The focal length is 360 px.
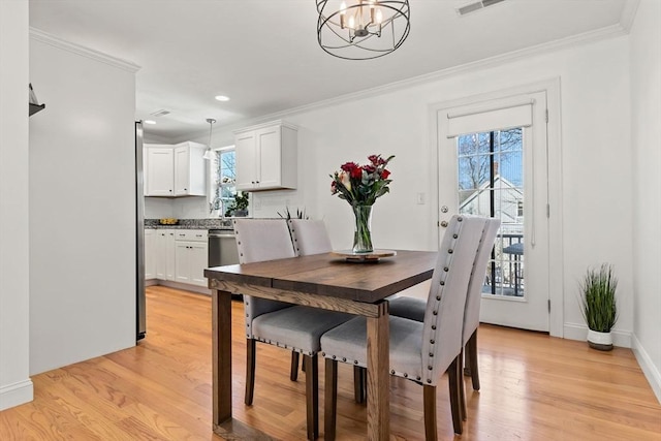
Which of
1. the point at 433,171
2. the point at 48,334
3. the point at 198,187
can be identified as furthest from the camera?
the point at 198,187

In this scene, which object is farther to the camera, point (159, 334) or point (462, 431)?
point (159, 334)

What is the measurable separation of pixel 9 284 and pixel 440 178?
3.33 m

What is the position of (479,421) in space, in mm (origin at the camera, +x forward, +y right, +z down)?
(1716, 717, 968)

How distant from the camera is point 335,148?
4.30m

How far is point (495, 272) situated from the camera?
3303mm

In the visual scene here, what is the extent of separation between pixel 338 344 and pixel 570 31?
9.78 feet

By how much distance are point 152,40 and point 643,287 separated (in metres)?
3.97

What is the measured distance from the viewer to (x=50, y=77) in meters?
2.39

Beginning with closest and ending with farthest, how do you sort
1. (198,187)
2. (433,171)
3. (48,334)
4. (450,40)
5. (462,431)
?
(462,431) < (48,334) < (450,40) < (433,171) < (198,187)

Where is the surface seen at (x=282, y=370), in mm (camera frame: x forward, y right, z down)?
(2352, -316, 986)

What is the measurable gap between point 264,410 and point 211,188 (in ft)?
14.8

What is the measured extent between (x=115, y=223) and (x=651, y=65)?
3.69 meters

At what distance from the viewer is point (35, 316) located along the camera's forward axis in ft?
7.61

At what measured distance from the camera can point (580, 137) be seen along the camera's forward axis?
2861 mm

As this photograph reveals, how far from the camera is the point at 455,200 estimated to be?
3461mm

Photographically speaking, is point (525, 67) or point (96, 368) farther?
point (525, 67)

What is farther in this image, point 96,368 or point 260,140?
point 260,140

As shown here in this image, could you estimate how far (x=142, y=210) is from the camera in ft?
9.80

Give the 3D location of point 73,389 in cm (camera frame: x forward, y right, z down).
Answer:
(208, -149, 99)

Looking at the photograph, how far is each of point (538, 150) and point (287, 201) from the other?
116 inches

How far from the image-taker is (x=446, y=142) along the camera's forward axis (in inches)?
139

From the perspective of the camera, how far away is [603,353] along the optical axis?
2568 millimetres
